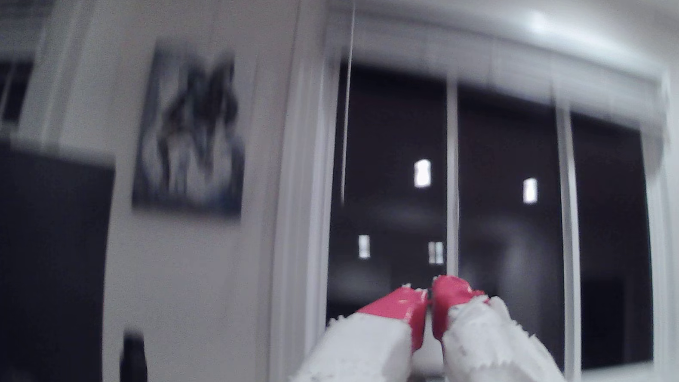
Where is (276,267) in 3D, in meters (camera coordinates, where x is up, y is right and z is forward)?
(-0.112, -0.093, 0.768)

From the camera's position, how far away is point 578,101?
3.103 ft

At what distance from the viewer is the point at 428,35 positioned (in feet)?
2.926

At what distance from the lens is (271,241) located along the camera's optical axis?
0.775 m

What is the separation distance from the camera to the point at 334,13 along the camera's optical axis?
0.864 metres

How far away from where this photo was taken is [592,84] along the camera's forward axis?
0.955 m

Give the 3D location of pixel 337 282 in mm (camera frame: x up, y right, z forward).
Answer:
(-138, -4, 793)

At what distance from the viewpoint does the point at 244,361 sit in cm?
72.8

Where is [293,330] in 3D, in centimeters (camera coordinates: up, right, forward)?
(-20.3, -7.0, 75.2)

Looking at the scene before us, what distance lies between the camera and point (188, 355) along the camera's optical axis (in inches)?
28.17

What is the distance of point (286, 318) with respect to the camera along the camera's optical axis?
29.65 inches

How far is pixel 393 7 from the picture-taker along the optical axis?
0.876m
